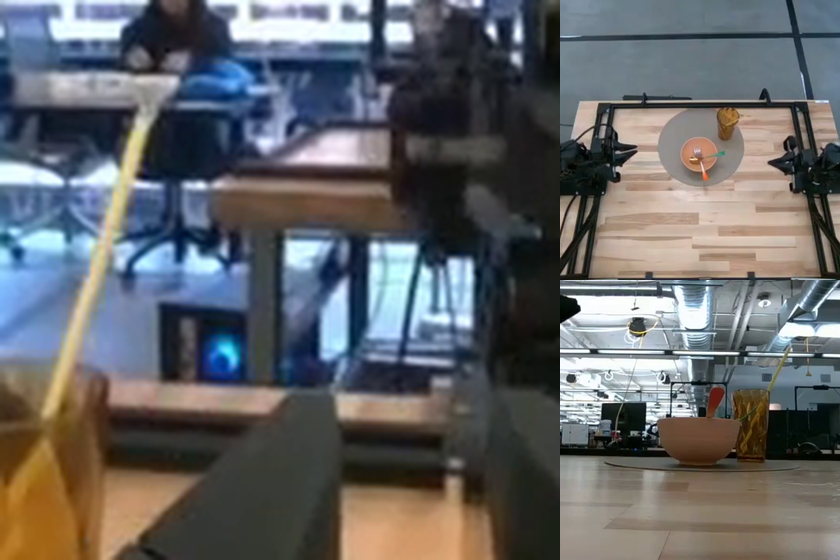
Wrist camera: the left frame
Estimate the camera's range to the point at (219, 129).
3.58 m.
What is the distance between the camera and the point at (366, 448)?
It's about 0.81 m away.
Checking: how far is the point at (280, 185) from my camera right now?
2.05 m, roughly.
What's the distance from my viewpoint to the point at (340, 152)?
2.30 m.
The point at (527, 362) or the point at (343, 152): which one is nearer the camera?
Going with the point at (527, 362).
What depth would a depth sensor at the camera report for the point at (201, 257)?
That's 4.21 m.
